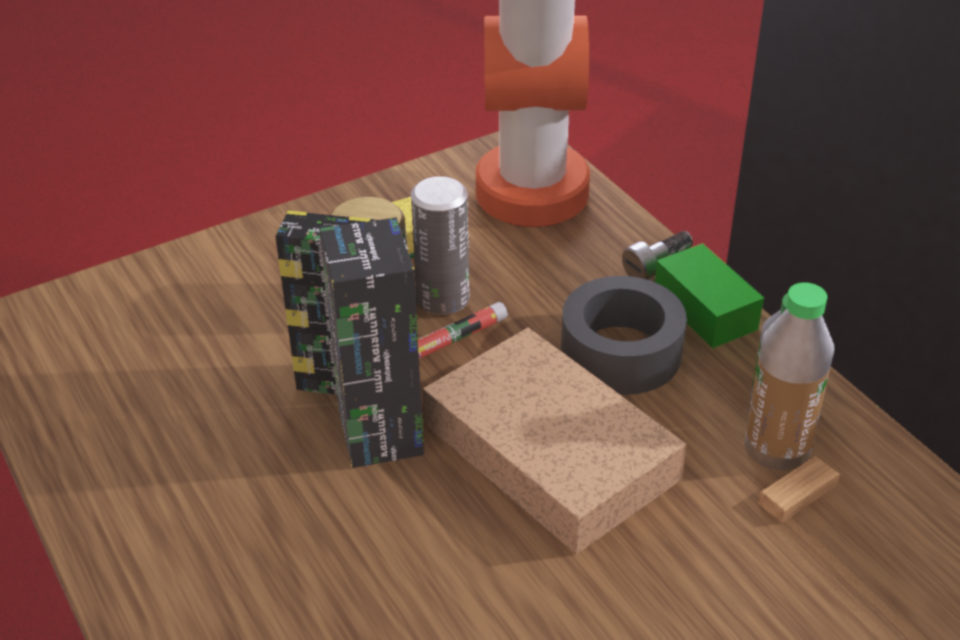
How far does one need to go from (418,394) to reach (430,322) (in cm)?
19.5

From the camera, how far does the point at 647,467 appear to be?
1.084 metres

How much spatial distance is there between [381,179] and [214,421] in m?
0.402

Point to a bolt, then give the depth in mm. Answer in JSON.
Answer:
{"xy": [647, 256], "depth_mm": 1315}

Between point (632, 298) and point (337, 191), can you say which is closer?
point (632, 298)

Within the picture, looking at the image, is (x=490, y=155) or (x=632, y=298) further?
(x=490, y=155)

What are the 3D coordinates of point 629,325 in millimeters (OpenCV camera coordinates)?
(145, 5, 1283)

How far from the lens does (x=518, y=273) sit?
1351 mm

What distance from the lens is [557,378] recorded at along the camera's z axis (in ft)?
3.826

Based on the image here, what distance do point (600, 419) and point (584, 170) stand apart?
15.35 inches

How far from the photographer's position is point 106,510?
3.652 feet

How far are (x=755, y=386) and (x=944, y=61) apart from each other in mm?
556

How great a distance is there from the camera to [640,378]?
1.202 meters

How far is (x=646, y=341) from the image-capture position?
1197mm

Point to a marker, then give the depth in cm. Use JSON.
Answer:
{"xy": [461, 329], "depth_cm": 126.3}

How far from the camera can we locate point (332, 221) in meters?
1.119

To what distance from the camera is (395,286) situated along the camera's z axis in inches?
40.48

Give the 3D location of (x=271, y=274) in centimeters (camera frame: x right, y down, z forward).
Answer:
(-21.4, -4.7, 135.3)

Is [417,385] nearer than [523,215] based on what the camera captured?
Yes
